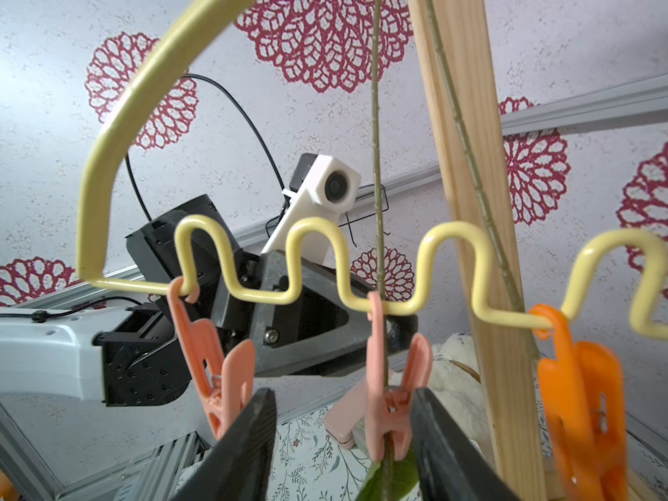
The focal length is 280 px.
viewer distance to the surface at (633, 156): 12.4 in.
more distant of the surface at (59, 216) / the surface at (572, 23): The surface at (59, 216).
the surface at (73, 347) vs the surface at (190, 148) nearer camera: The surface at (73, 347).
distance between the surface at (190, 148) and the surface at (59, 216): 9.9 in.
viewer distance to the surface at (255, 421): 3.0 in.
the surface at (456, 37) camera depth: 7.8 in.
